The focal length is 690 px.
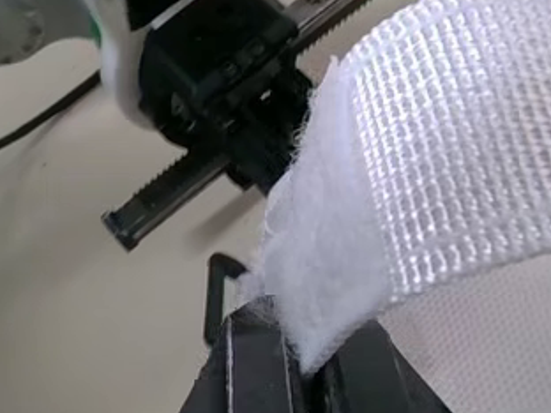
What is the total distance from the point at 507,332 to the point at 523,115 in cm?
9.3

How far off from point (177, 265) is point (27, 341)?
74 mm

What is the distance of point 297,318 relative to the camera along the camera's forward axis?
0.076 m

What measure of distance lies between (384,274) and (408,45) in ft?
0.080

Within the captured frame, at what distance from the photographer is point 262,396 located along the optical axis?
0.222 ft

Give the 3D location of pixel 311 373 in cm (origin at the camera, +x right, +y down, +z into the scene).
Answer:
(0.4, 1.8, 7.4)

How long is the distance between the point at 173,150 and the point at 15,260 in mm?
89

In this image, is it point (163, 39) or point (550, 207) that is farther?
point (163, 39)

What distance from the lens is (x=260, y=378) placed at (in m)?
0.070

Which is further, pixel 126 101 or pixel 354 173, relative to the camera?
pixel 126 101

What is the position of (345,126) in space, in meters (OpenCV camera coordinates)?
(0.007, -0.008, 0.073)

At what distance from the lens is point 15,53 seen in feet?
0.932

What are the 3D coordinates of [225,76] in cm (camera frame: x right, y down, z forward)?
(-1.4, -3.6, 19.6)

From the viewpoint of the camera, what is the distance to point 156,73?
20.9 centimetres

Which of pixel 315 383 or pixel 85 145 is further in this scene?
pixel 85 145

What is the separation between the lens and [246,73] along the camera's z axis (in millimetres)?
198

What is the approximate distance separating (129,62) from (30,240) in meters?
0.132

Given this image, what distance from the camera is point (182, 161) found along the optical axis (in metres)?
0.235

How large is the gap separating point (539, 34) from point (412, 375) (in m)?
0.036

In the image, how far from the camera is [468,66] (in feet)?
0.224

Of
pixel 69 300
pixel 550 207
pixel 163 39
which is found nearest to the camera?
pixel 550 207

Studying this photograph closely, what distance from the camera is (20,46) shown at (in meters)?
0.280

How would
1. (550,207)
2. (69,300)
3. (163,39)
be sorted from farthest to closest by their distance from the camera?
(69,300)
(163,39)
(550,207)
